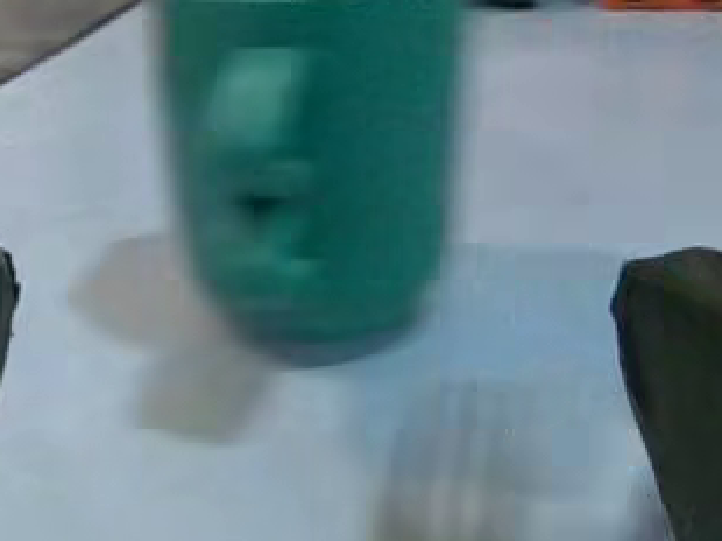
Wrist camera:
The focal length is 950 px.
Q1. Pick the nearer of the point at (8,94) and the point at (513,446).
A1. The point at (513,446)

Q2. Give me the range from the camera to the point at (264,537). (Unit: meters)
A2. 0.189m

Q3. Please determine how far apart the point at (329,24) and the point at (250,514) are. (Unit: meters)
A3. 0.101m

Q4. The point at (315,411) or the point at (250,514), which one's closer?
A4. The point at (250,514)

Q5. does the point at (329,24) sit further than 0.1m away from the lens
(yes/no)
A5. Yes

Q6. The point at (262,264) is how far from the camera in meters?
A6. 0.200m

